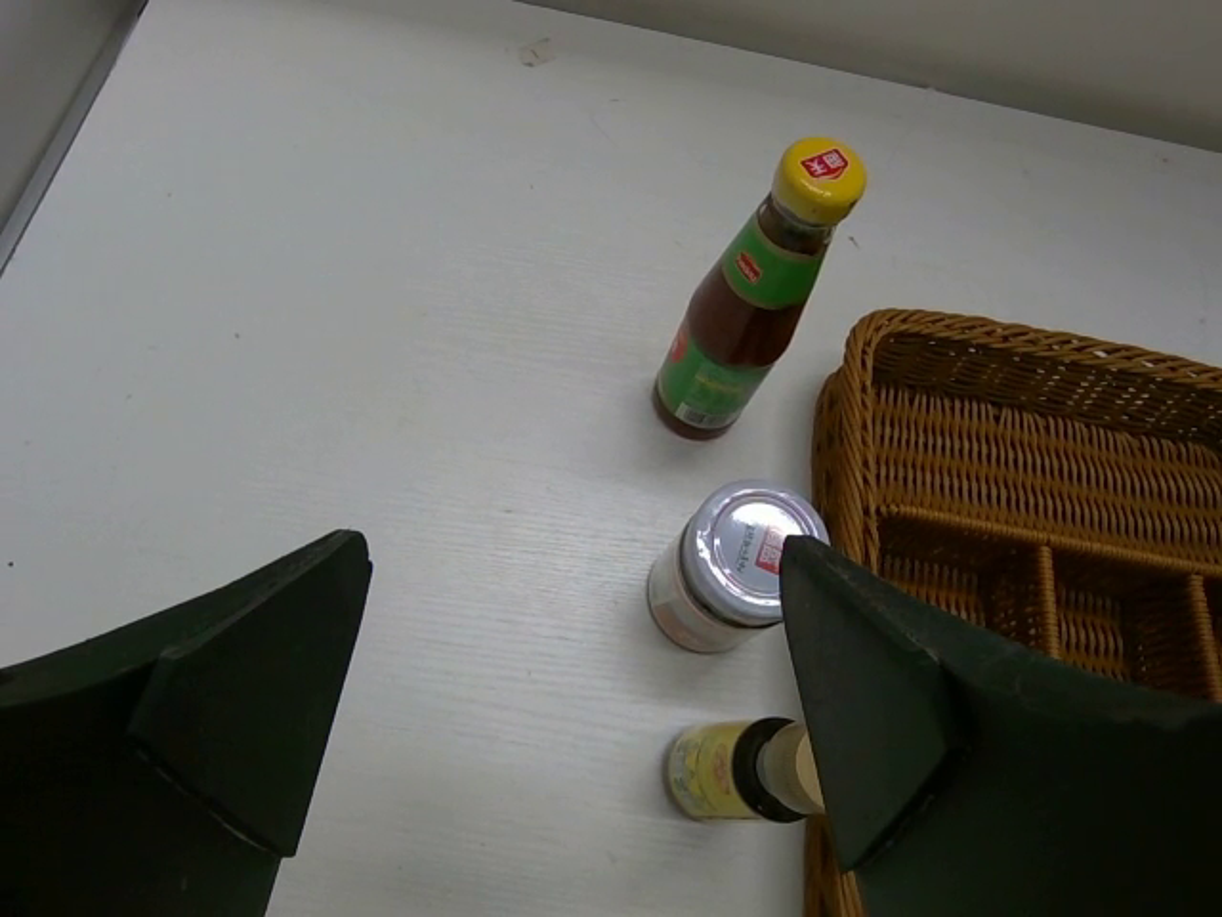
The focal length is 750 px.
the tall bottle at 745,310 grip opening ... 44 mm.
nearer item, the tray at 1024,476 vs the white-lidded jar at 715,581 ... The white-lidded jar.
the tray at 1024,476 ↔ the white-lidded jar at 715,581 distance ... 258 mm.
